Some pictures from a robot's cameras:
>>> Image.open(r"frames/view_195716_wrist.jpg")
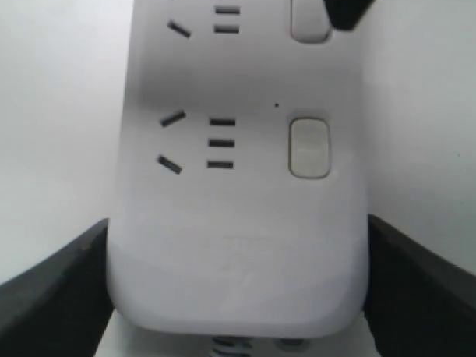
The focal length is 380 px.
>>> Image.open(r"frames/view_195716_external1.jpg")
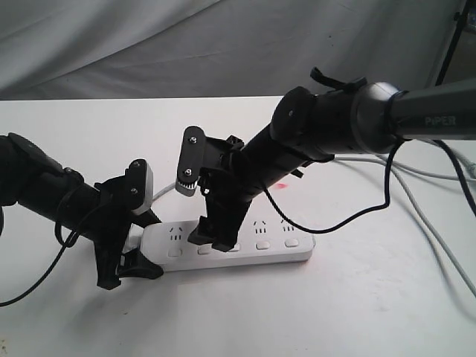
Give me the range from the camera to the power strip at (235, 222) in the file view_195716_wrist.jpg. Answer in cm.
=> 9.8 centimeters.
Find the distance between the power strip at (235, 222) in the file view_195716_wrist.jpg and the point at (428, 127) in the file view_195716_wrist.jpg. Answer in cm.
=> 8.7 centimeters.
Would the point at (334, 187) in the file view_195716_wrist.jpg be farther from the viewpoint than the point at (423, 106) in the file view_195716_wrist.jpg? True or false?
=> False.
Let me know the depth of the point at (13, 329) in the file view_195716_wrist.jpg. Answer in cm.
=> 6.6 centimeters.
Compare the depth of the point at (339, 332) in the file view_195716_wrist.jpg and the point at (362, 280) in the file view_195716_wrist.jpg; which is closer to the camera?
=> The point at (362, 280) in the file view_195716_wrist.jpg.
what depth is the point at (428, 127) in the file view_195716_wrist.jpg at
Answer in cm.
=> 14.0 centimeters.
